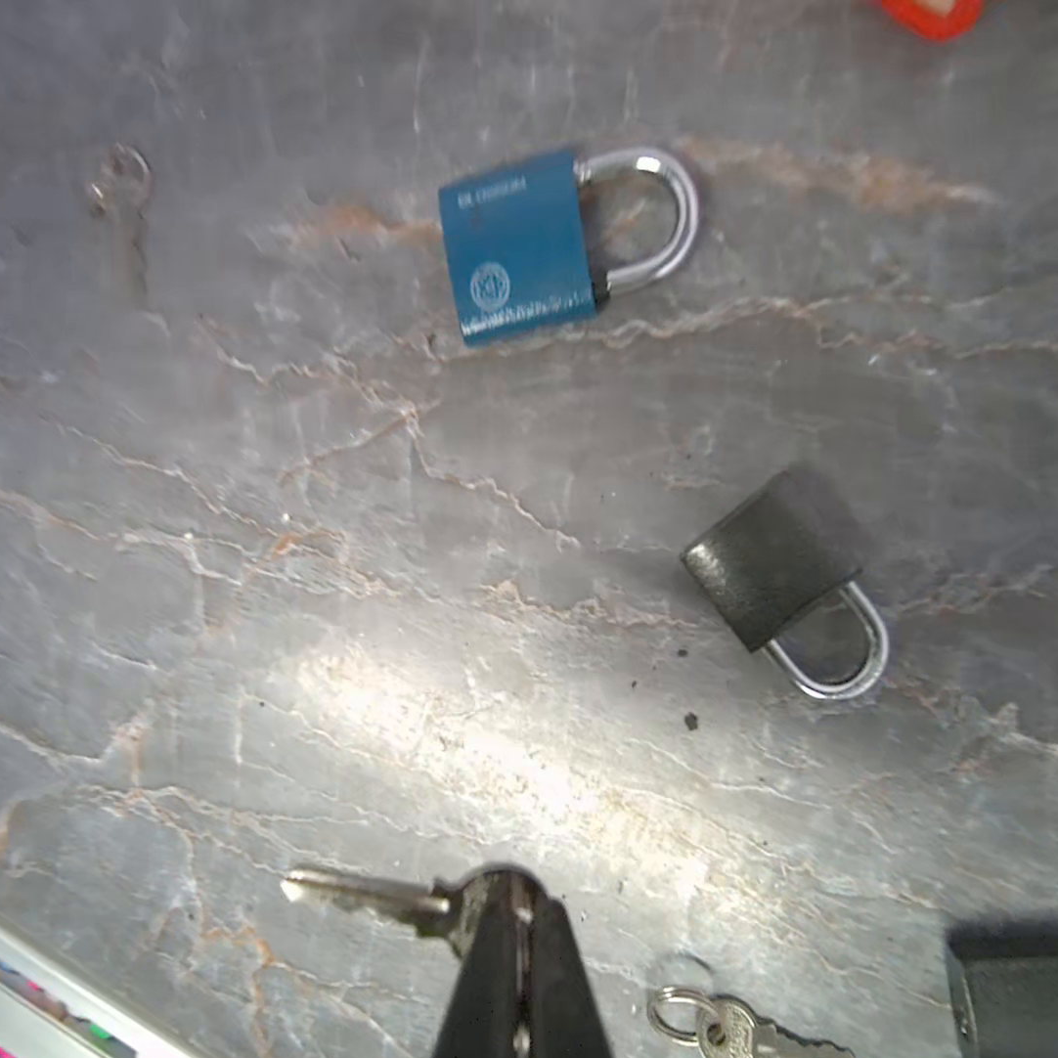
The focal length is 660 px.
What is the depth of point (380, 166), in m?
0.18
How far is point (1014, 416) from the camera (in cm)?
15.3
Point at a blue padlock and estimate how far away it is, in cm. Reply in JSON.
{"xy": [523, 251], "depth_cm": 16.0}
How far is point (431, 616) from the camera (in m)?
0.19
